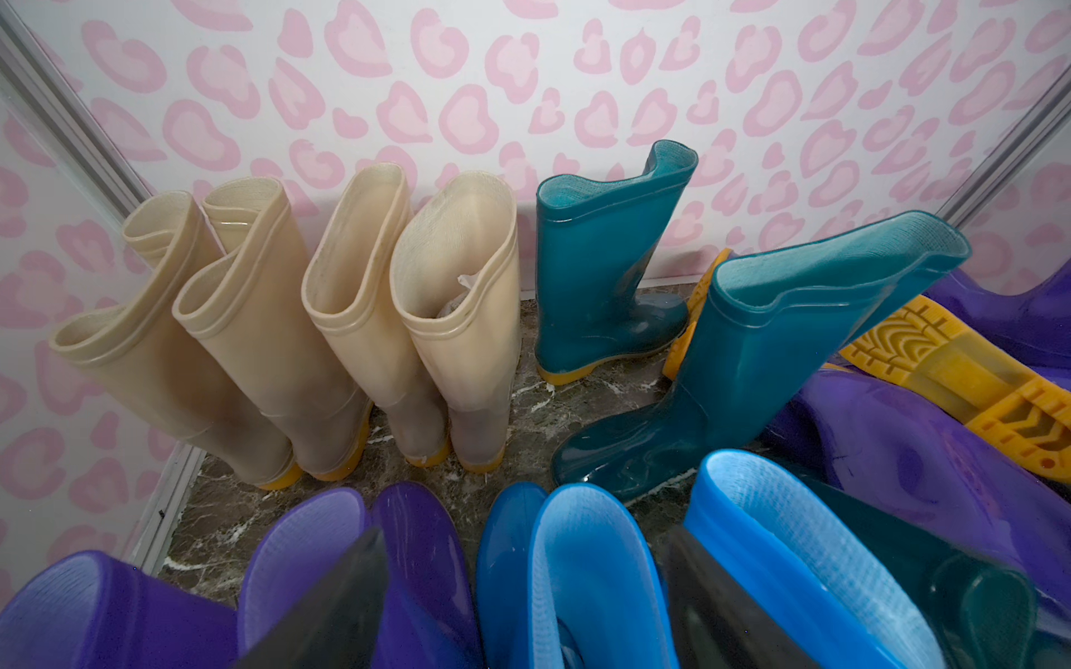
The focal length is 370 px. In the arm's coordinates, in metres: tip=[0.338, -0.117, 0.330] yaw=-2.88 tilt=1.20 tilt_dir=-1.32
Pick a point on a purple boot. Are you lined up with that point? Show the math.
Purple boot: pixel (95, 616)
Spot straight below the gripper: (519, 588)
Error right in the image ≈ -0.144 m
Error up in the image ≈ -0.008 m
Image right, in the arm's axes = (cos(yaw), sin(yaw)) = (cos(-2.88), sin(-2.88)) = (-0.966, -0.259)
Image up, in the arm's axes = (-sin(yaw), cos(yaw)) = (0.259, -0.966)
Move = error right · image right + error up · image up = -0.144 · (-0.966, -0.259) + (-0.008) · (0.259, -0.966) = (0.137, 0.045) m
Target = tip + move = (0.338, -0.117) + (0.137, 0.045) = (0.475, -0.072) m
Distance to move = √(0.137² + 0.045²) = 0.144 m
Lined up (within 0.02 m)? 0.144 ≥ 0.02, so no
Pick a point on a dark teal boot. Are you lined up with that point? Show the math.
Dark teal boot: pixel (600, 221)
Spot straight below the gripper: (519, 588)
Error right in the image ≈ 0.068 m
Error up in the image ≈ 0.252 m
Image right, in the arm's axes = (cos(yaw), sin(yaw)) = (cos(-2.88), sin(-2.88)) = (-0.966, -0.259)
Image up, in the arm's axes = (-sin(yaw), cos(yaw)) = (0.259, -0.966)
Move = error right · image right + error up · image up = 0.068 · (-0.966, -0.259) + 0.252 · (0.259, -0.966) = (0.000, -0.261) m
Target = tip + move = (0.338, -0.117) + (0.000, -0.261) = (0.338, -0.378) m
Distance to move = √(0.000² + (-0.261)²) = 0.261 m
Lined up (within 0.02 m)? 0.261 ≥ 0.02, so no
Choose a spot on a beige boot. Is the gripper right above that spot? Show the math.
Beige boot: pixel (240, 308)
Spot straight below the gripper: (519, 588)
Error right in the image ≈ -0.177 m
Error up in the image ≈ 0.145 m
Image right, in the arm's axes = (cos(yaw), sin(yaw)) = (cos(-2.88), sin(-2.88)) = (-0.966, -0.259)
Image up, in the arm's axes = (-sin(yaw), cos(yaw)) = (0.259, -0.966)
Move = error right · image right + error up · image up = -0.177 · (-0.966, -0.259) + 0.145 · (0.259, -0.966) = (0.209, -0.094) m
Target = tip + move = (0.338, -0.117) + (0.209, -0.094) = (0.547, -0.211) m
Distance to move = √(0.209² + (-0.094)²) = 0.229 m
Lined up (within 0.02 m)? 0.229 ≥ 0.02, so no
